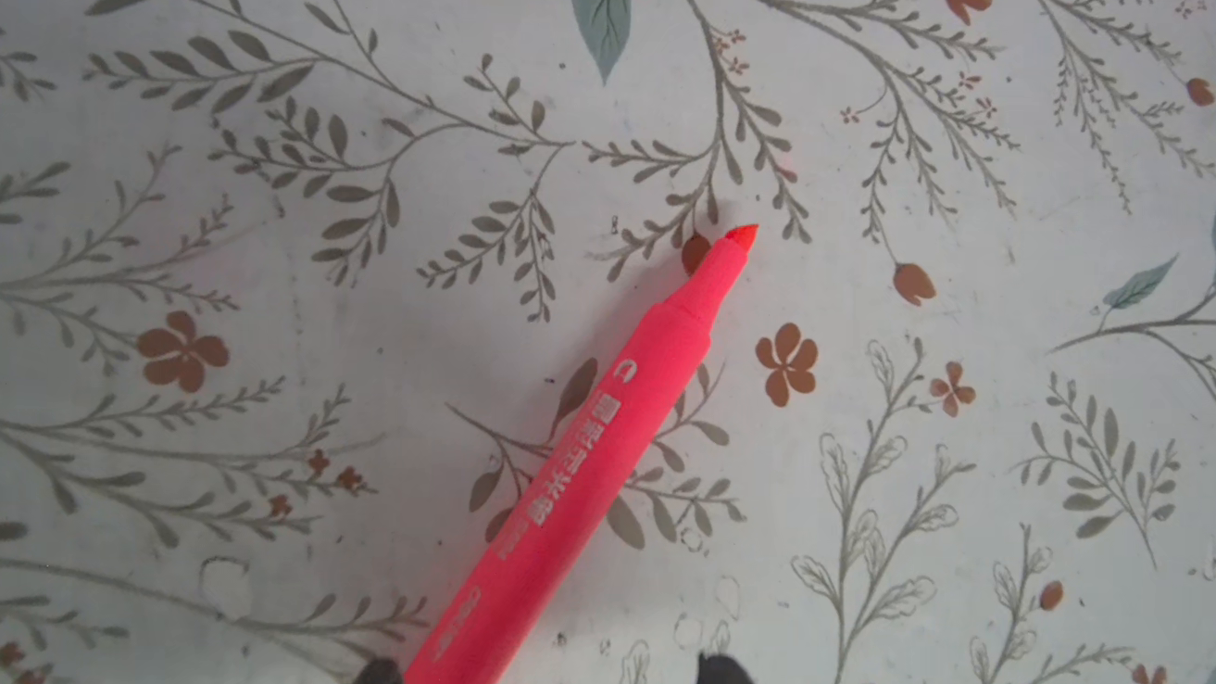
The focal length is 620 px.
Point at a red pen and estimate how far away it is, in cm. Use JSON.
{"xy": [482, 629], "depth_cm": 11.6}
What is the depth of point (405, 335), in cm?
12.8
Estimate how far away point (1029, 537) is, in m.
0.156
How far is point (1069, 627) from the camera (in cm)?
15.7
